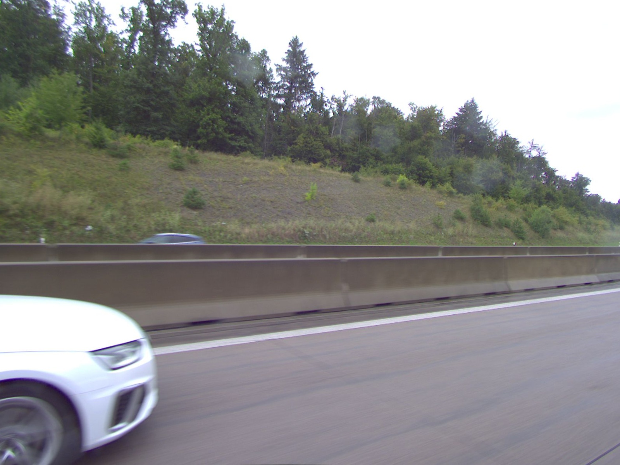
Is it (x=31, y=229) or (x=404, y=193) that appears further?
(x=404, y=193)

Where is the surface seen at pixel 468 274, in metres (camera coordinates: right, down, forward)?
(4.23, 1.08, 10.48)

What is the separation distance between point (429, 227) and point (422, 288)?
4123 cm

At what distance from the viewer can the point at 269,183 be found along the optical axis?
136 ft

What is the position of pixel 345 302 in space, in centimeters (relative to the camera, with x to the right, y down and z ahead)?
(72, 139, 792)

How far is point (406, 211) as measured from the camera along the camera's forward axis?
166 feet

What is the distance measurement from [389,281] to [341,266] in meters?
1.47

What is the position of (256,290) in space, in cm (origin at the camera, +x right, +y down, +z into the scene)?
(-98, 101, 686)

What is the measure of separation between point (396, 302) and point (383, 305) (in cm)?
50

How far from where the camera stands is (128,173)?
32.8 m

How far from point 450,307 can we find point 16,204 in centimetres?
2753

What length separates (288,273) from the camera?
725 cm

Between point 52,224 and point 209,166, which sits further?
point 209,166

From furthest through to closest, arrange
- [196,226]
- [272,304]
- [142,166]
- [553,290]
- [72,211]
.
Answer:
[142,166] → [196,226] → [72,211] → [553,290] → [272,304]

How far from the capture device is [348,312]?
7.81 metres

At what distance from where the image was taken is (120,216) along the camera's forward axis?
2713cm

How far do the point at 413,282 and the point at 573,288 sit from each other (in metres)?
6.25

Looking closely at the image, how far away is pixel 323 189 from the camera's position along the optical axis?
45.5 m

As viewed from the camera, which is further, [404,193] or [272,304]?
[404,193]

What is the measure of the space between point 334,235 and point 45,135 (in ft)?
91.9

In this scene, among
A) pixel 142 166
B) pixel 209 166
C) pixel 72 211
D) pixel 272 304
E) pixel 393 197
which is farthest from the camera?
pixel 393 197

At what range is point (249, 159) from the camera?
45.7m

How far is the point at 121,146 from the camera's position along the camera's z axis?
35298 millimetres
